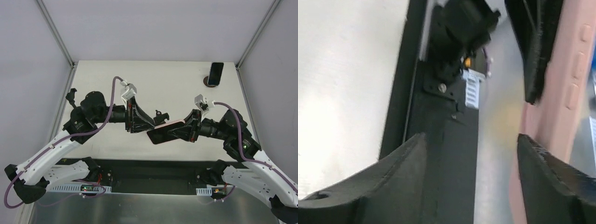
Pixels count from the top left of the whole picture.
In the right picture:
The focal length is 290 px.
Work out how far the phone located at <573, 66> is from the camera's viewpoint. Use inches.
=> The phone located at <573, 66> sits about 5.0 inches away.
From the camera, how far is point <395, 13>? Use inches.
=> 21.2 inches from the camera.
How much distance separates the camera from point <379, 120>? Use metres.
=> I'd say 0.459 metres.
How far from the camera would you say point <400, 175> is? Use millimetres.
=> Approximately 103 millimetres.
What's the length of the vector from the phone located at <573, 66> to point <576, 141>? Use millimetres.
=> Around 596 millimetres, point to point.
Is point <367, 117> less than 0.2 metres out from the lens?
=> No
